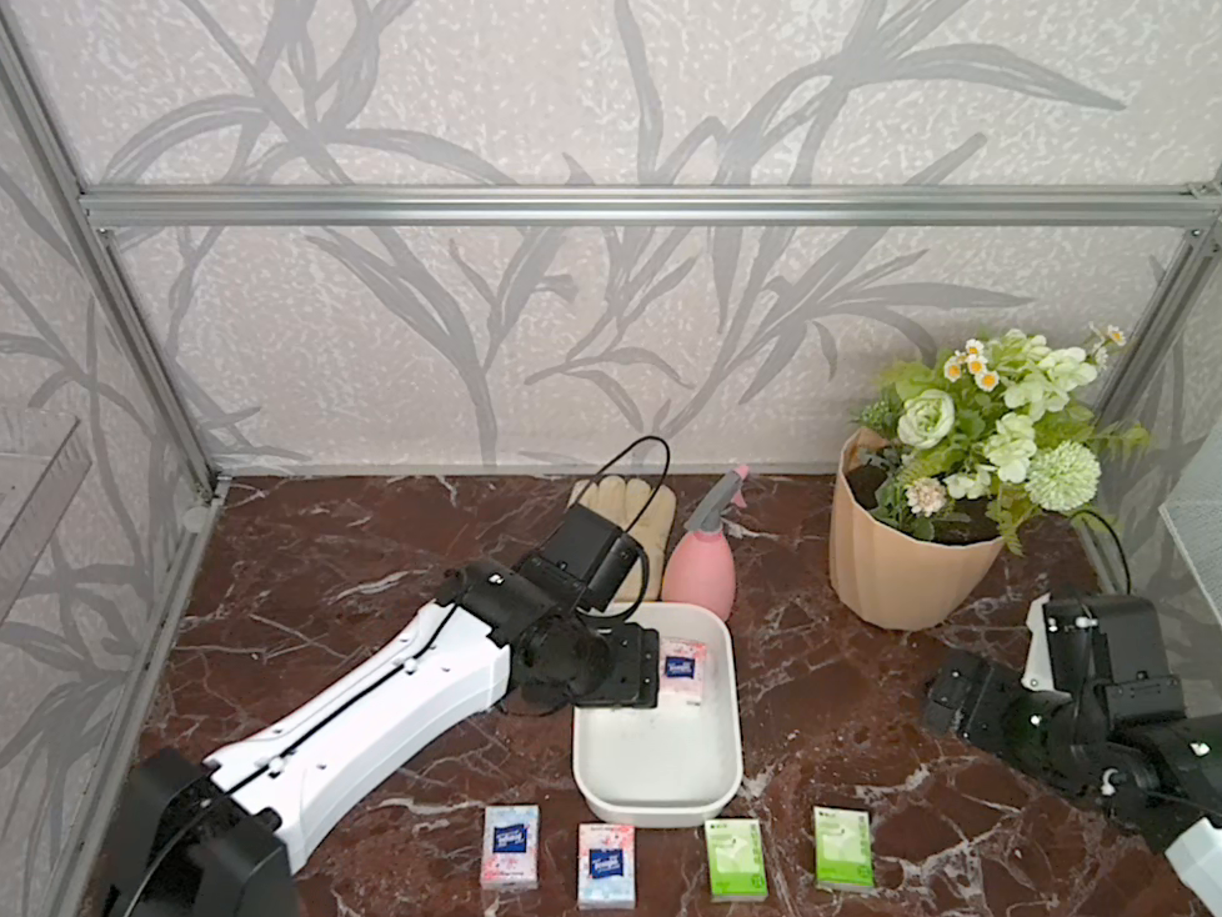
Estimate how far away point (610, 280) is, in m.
1.057
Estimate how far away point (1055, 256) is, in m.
1.038
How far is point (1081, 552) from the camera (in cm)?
115.4
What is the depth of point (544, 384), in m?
1.164
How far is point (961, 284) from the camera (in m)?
1.063
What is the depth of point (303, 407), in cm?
119.1
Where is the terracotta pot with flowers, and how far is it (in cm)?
(960, 454), 87.5 cm
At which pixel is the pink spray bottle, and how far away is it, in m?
(700, 561), 0.989 m
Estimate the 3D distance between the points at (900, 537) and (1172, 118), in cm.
49.4
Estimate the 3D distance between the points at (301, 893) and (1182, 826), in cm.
72.4
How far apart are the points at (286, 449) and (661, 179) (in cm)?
61.5
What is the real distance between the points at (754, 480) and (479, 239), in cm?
46.9
